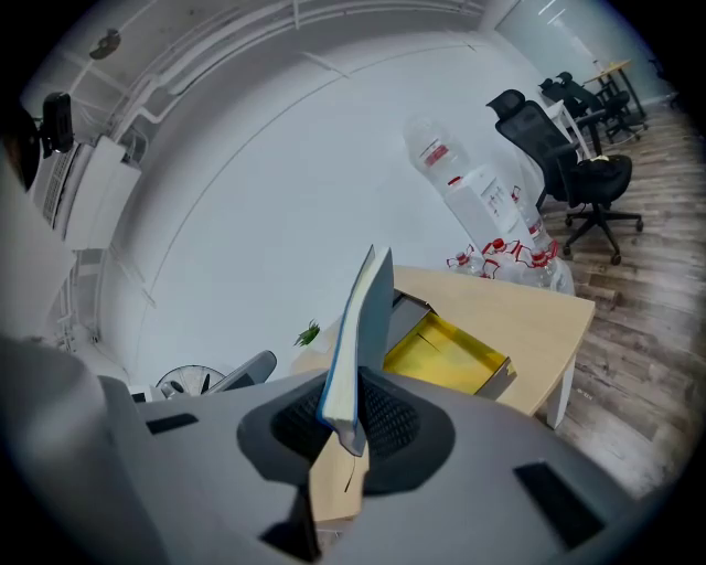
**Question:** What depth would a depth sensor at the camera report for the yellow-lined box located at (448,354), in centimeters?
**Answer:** 27.8

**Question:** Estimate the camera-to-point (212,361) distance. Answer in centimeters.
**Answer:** 107.6

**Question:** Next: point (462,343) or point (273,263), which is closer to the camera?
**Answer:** point (462,343)

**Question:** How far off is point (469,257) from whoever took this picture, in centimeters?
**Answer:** 92.4

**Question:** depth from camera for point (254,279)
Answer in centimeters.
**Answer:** 101.2

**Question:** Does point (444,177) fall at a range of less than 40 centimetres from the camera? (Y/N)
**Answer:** N

